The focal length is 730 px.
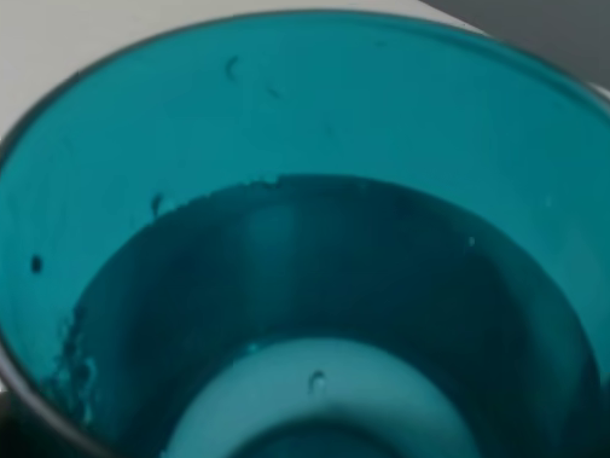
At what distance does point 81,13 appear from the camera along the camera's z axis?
11.58 inches

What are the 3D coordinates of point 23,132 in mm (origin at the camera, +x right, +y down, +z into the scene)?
(-30, -10, 80)

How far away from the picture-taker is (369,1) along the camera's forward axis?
0.994 ft

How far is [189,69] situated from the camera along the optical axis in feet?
0.32

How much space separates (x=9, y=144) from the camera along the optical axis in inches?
3.08

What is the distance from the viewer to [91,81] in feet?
0.28

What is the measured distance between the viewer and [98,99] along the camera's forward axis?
0.293 feet

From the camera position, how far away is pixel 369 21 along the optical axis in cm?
10.0

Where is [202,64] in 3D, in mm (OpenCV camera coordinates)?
(-14, -22, 99)

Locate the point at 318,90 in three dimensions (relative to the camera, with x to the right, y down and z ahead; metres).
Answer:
(0.002, -0.021, 0.108)

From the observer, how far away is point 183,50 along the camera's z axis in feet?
0.31

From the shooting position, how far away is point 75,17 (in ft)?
0.96
